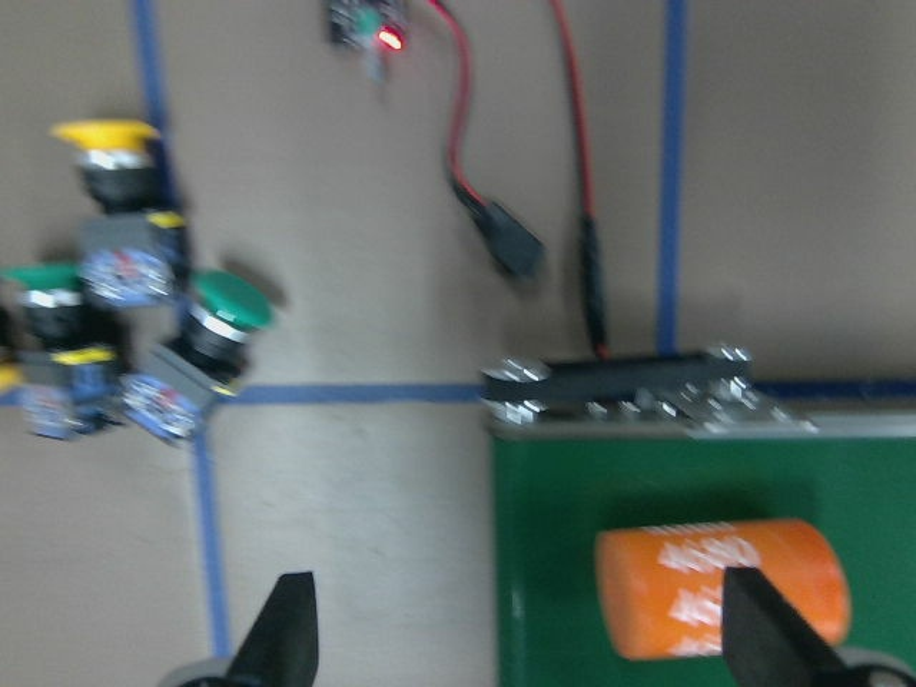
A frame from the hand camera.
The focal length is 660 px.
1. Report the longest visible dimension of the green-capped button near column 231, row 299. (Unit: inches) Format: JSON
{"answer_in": 1.6}
